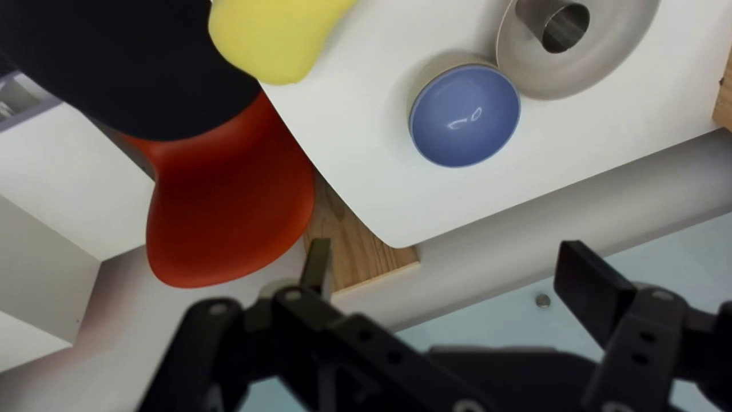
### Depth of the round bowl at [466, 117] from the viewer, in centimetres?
Estimated at 62.5 cm.

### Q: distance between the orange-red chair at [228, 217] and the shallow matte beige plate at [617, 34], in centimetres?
75.4 cm

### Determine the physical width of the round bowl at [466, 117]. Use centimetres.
About 15.0 cm across.

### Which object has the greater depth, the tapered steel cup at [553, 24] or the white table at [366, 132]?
Farther: the white table

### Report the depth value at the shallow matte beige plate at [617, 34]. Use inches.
Approximately 23.5 in.

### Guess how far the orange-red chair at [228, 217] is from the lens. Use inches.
Approximately 34.5 in.

